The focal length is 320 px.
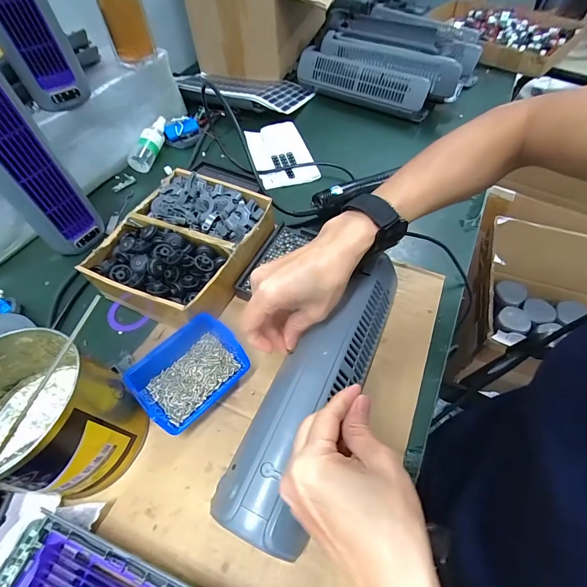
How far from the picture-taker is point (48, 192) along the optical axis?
1.403 ft

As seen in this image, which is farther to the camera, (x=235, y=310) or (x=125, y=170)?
(x=125, y=170)

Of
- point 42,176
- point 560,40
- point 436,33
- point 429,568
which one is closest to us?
point 429,568

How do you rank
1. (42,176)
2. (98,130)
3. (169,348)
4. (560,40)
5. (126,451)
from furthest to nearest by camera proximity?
(560,40) → (98,130) → (42,176) → (169,348) → (126,451)

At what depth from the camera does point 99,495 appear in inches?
12.27

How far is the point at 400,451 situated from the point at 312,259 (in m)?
0.21

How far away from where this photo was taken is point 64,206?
45.3 cm

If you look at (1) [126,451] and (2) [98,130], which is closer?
(1) [126,451]

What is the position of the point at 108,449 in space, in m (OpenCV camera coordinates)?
(-0.167, 0.142, 0.293)

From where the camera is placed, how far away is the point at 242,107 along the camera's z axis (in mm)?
693

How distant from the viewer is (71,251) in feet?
1.63

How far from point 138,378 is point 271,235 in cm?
25.8

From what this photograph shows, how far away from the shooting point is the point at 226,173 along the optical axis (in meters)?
0.58

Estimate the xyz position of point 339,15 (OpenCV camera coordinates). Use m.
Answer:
(0.120, -0.721, 0.842)

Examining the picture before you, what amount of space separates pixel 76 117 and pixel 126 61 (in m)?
0.15

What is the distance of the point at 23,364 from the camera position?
31.2 centimetres

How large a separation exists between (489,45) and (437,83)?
0.35 metres

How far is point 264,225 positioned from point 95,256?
22.6 centimetres

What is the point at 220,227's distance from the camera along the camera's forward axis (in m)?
0.42

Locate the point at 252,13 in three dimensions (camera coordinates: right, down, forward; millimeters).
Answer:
(-88, -603, 699)

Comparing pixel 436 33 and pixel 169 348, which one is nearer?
pixel 169 348

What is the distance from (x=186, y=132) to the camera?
65.1cm

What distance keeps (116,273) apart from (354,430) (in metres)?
0.32
